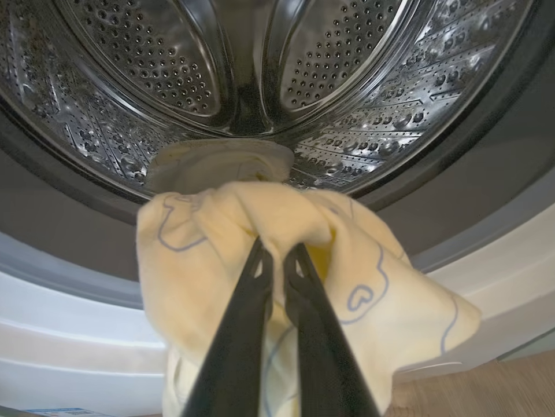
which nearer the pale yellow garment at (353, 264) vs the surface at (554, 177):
The pale yellow garment at (353, 264)
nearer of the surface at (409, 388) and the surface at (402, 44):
The surface at (402, 44)
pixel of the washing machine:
(547, 231)
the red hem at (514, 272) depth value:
Not in the image
